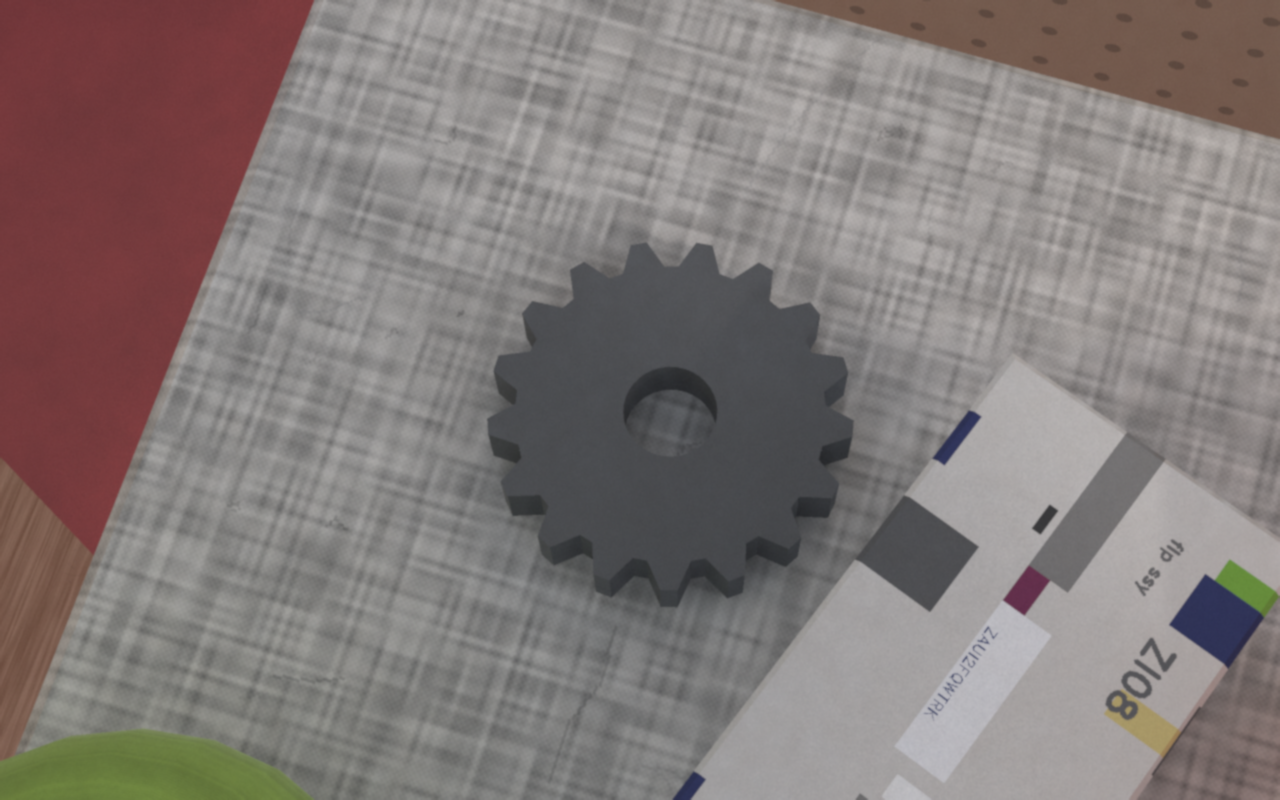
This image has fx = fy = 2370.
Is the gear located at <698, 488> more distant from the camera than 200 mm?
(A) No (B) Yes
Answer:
B
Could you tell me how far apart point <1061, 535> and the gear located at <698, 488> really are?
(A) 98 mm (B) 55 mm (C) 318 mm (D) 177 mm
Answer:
B
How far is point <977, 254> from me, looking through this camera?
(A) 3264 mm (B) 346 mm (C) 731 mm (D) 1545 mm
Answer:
B
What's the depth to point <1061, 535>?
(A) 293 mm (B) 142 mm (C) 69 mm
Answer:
A
